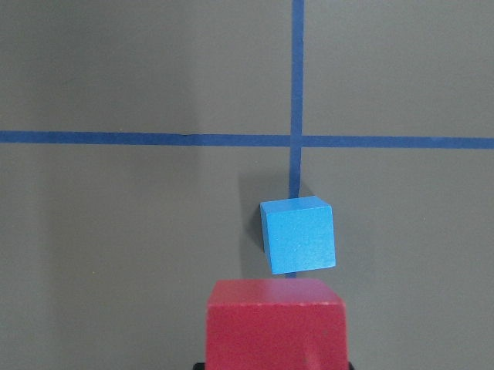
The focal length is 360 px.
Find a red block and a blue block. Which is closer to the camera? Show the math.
Red block: at (270, 324), depth ≈ 12.9 cm
Blue block: at (297, 223), depth ≈ 26.9 cm
Comparison: 12.9 < 26.9
Answer: red block
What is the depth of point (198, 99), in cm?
30.1
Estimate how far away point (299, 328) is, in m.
0.13
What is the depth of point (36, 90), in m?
0.29
